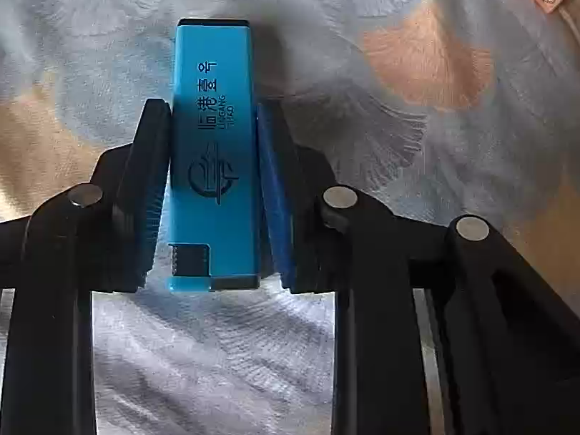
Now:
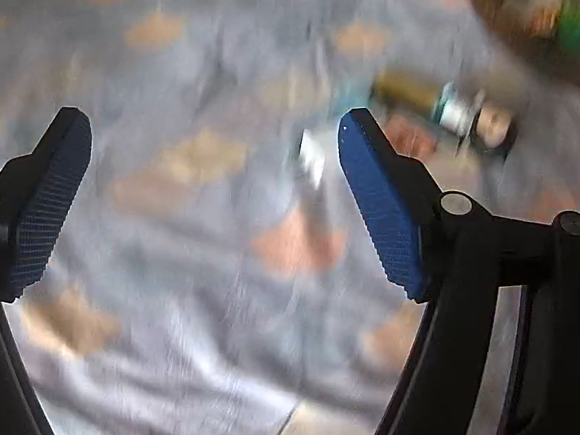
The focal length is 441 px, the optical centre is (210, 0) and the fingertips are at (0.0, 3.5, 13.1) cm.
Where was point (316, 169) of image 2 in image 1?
out of view
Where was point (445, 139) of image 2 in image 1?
out of view
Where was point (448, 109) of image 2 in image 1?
out of view
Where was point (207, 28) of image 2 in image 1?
out of view
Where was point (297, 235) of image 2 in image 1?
[430, 38]
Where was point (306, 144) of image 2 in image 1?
out of view
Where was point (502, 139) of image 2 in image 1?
out of view
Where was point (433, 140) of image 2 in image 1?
out of view
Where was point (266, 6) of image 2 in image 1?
out of view
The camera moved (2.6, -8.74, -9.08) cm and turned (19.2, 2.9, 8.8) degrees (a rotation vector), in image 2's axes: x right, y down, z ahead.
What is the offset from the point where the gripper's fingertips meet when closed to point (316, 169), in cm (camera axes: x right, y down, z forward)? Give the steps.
In image 1: out of view, so can't triangulate
Depth: about 25.5 cm
Right of the camera: about 6.6 cm
Down from the camera: about 10.5 cm
From the fingertips = (right, down, depth) - fingertips = (6.6, 10.5, 25.5) - (0.0, 3.5, 13.1) = (6.6, 7.0, 12.4) cm
Between the fingers? no
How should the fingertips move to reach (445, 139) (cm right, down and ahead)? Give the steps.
In image 1: out of view, so can't triangulate
Depth: about 25.7 cm
Right of the camera: about 15.9 cm
Down from the camera: about 9.4 cm
From the fingertips = (right, down, depth) - fingertips = (15.9, 9.4, 25.7) - (0.0, 3.5, 13.1) = (15.9, 5.9, 12.6) cm
Between the fingers? no
